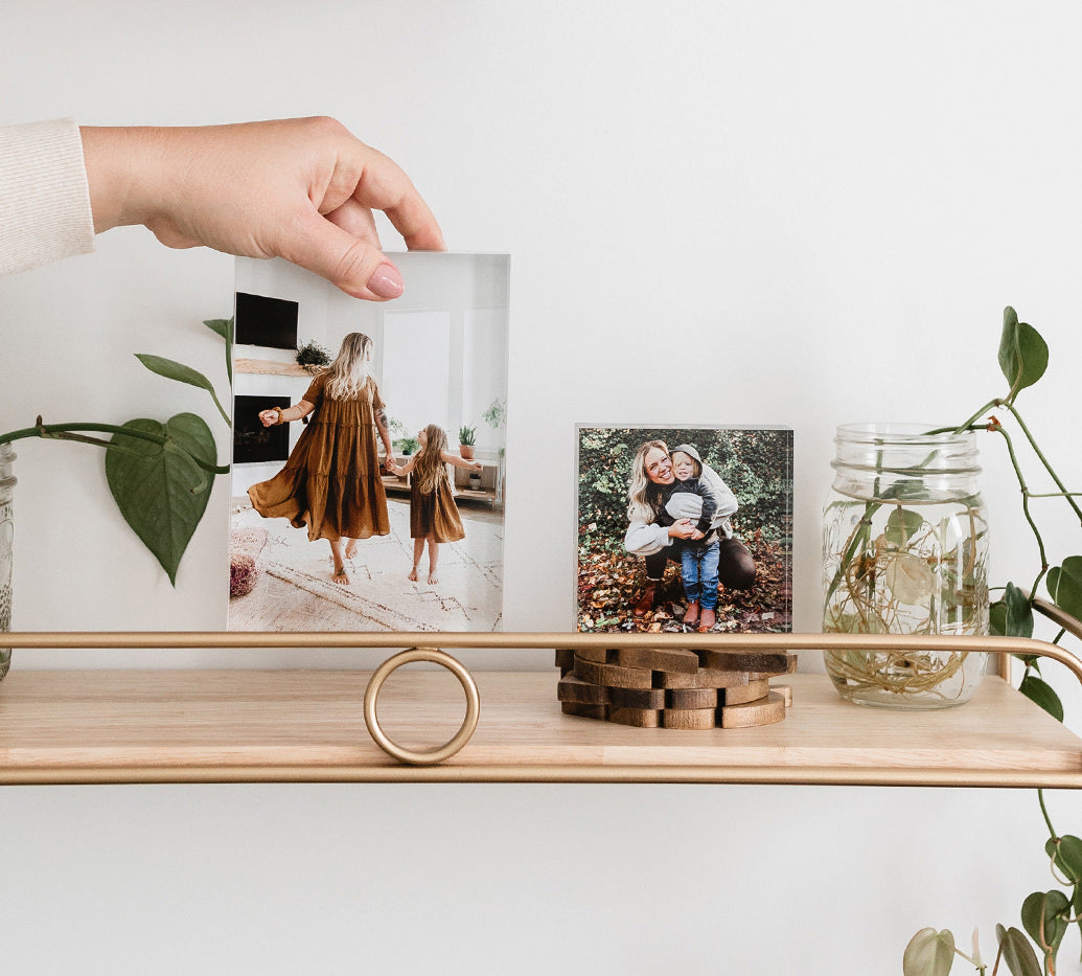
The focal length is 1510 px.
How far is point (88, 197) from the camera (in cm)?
60.5
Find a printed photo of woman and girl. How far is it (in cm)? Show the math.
Location: (375, 454)
Edges: (346, 630), (408, 255)
Apparent span = √((408 − 346)² + (630 − 255)²) = 380 px
Physical span ≈ 17.8 cm
Depth = focal length × physical span / apparent span = 1510 × 17.8 / 380 = 70.7 cm
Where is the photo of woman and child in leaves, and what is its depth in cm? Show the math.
Location: (684, 529)
Edges: (578, 521), (790, 537)
Apparent span = √((790 − 578)² + (537 − 521)²) = 213 px
Physical span ≈ 9.9 cm
Depth = focal length × physical span / apparent span = 1510 × 9.9 / 213 = 70.2 cm
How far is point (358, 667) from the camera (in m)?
0.777
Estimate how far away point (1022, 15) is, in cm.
77.1
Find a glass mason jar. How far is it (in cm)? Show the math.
Location: (904, 563)
Edges: (900, 425), (908, 706)
Apparent span = √((908 − 900)² + (706 − 425)²) = 281 px
Physical span ≈ 13.0 cm
Depth = focal length × physical span / apparent span = 1510 × 13.0 / 281 = 69.9 cm
